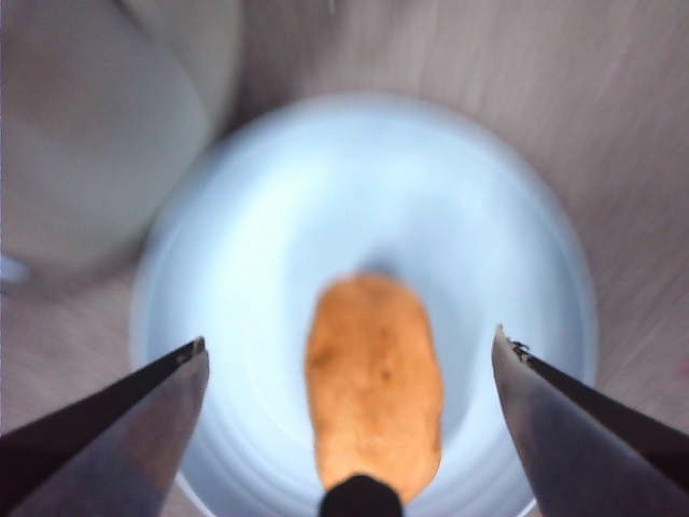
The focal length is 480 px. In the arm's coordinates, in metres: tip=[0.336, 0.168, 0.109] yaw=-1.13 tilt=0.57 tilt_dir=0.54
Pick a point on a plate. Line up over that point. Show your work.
Plate: pixel (270, 270)
Spot straight below the gripper: (358, 352)
Gap right in the picture ~ -0.045 m
Gap up in the picture ~ 0.039 m
Picture right, in the arm's axes = (cos(yaw), sin(yaw)) = (cos(-1.13), sin(-1.13)) = (0.427, -0.904)
Picture up, in the arm's axes = (-sin(yaw), cos(yaw)) = (0.904, 0.427)
Move = gap right * picture right + gap up * picture up = -0.045 * (0.427, -0.904) + 0.039 * (0.904, 0.427) = (0.016, 0.057) m
Target = tip + move = (0.336, 0.168) + (0.016, 0.057) = (0.352, 0.225) m
Length of the move = sqrt(0.016**2 + 0.057**2) = 0.059 m
Lined up already (within 0.02 m)? 0.059 >= 0.02, so no
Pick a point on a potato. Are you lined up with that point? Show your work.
Potato: pixel (374, 389)
Spot straight below the gripper: (358, 352)
Gap right in the picture ~ 0.006 m
Gap up in the picture ~ -0.013 m
Picture right, in the arm's axes = (cos(yaw), sin(yaw)) = (cos(-1.13), sin(-1.13)) = (0.427, -0.904)
Picture up, in the arm's axes = (-sin(yaw), cos(yaw)) = (0.904, 0.427)
Move = gap right * picture right + gap up * picture up = 0.006 * (0.427, -0.904) + (-0.013) * (0.904, 0.427) = (-0.009, -0.011) m
Target = tip + move = (0.336, 0.168) + (-0.009, -0.011) = (0.327, 0.157) m
Length of the move = sqrt((-0.009)**2 + (-0.011)**2) = 0.014 m
Lined up (within 0.02 m)? 0.014 < 0.02, so yes
